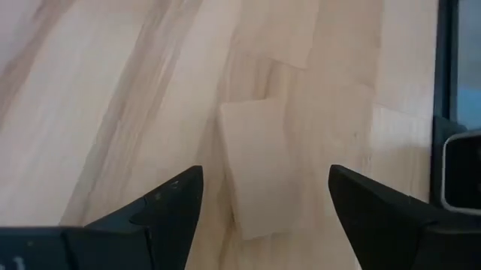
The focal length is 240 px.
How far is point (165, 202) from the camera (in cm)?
7.0
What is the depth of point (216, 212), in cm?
11.8
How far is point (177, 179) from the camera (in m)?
0.088
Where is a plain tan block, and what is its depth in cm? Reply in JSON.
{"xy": [264, 188], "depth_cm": 11.2}
